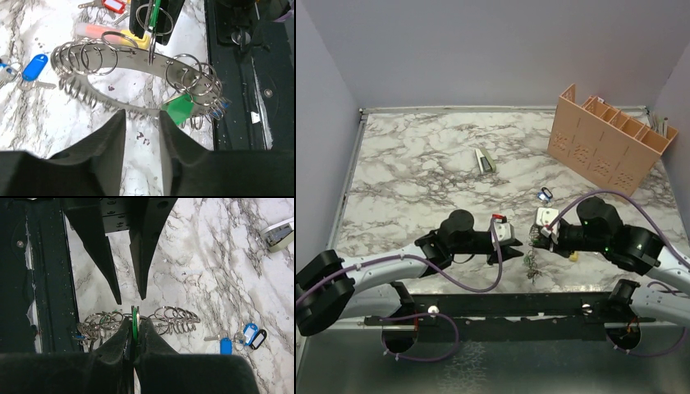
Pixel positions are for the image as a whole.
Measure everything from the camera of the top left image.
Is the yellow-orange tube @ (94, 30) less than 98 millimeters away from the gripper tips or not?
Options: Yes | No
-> No
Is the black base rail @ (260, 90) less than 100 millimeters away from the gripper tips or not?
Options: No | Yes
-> No
